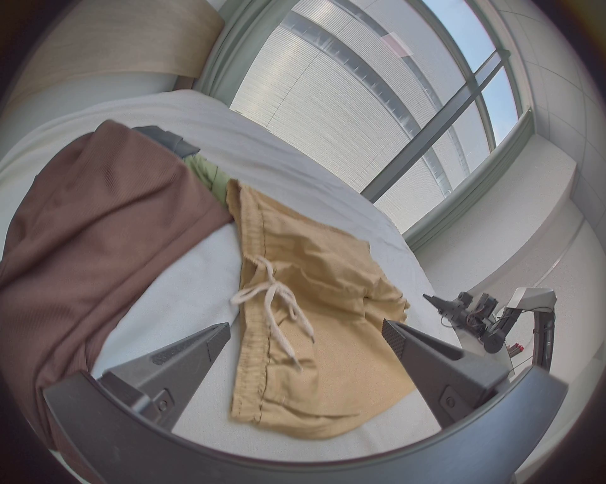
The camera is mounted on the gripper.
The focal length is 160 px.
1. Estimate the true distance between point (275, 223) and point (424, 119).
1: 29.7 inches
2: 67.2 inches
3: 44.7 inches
2
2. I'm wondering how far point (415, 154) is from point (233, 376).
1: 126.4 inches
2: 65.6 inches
2
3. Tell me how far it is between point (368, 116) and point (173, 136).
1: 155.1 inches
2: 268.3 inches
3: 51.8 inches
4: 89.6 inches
3
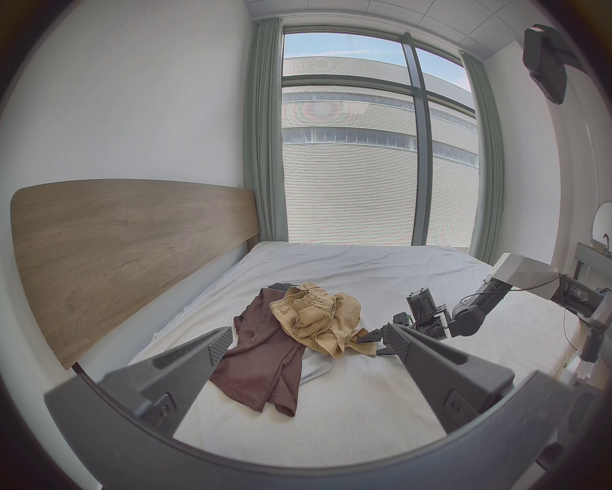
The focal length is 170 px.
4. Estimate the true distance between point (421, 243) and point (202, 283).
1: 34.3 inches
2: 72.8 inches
2
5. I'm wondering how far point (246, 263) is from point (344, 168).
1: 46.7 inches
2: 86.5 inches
1
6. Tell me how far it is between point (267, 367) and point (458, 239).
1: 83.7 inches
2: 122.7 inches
1
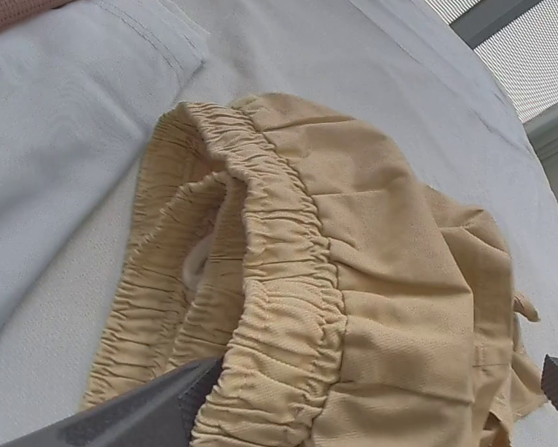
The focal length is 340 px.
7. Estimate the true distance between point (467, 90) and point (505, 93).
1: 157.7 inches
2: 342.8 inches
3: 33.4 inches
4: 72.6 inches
3
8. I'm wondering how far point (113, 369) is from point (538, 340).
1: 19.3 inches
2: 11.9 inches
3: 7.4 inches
1
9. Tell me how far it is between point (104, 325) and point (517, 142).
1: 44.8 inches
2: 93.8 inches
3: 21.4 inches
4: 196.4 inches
1
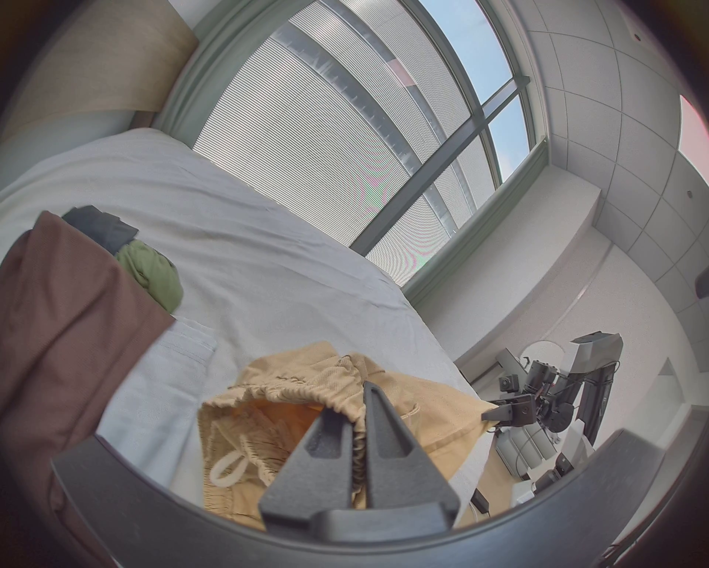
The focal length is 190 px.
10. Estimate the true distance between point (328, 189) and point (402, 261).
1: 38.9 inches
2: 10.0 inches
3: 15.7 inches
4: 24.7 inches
1
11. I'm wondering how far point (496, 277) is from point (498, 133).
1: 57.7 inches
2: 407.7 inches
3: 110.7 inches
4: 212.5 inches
1
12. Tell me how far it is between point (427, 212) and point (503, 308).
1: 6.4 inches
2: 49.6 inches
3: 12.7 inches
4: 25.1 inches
2
